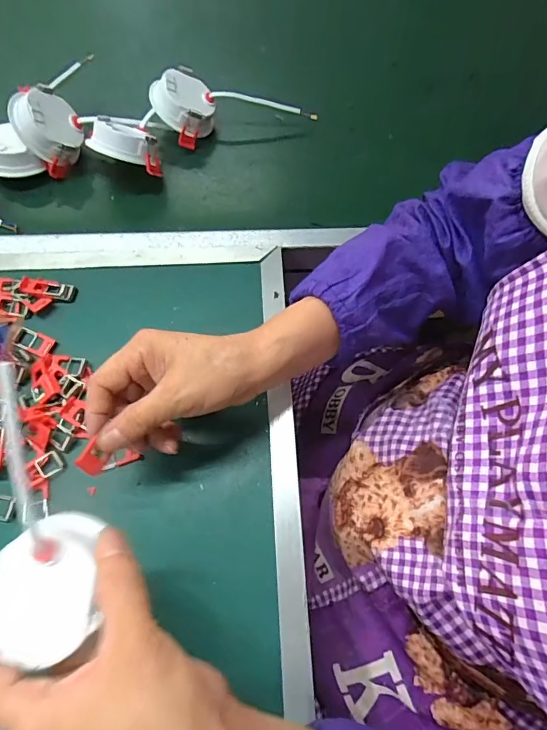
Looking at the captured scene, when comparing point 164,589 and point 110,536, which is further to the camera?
point 164,589

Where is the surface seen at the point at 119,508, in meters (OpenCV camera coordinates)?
(-0.116, 0.108, 0.315)

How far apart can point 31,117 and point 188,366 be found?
0.326 metres

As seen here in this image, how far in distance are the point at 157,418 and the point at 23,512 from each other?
13.9 cm

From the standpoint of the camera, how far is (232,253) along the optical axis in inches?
16.03

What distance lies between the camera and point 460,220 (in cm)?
31.9

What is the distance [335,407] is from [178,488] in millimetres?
192

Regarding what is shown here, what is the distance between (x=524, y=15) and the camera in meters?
0.749

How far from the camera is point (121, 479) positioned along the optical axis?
1.056 ft

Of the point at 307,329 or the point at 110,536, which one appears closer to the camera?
the point at 110,536

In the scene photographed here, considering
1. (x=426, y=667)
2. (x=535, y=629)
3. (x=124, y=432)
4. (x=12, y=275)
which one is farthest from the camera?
(x=12, y=275)

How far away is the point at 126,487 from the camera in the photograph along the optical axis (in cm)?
32.0

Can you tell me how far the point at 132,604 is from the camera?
0.624ft

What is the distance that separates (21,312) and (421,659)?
1.409 ft

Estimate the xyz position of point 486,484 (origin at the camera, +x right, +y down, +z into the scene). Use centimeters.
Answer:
(11.6, 6.6, 24.1)

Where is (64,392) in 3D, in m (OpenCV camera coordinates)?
(-0.169, 0.023, 0.338)

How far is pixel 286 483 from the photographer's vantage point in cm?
34.5

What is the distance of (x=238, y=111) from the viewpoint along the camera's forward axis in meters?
0.487

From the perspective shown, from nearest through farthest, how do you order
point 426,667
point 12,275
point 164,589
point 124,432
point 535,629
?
point 535,629
point 124,432
point 164,589
point 426,667
point 12,275

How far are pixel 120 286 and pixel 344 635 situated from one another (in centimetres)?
37.5

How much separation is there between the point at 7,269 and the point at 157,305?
146 millimetres

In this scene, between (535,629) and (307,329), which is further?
(307,329)

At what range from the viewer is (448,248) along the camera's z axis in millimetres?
333
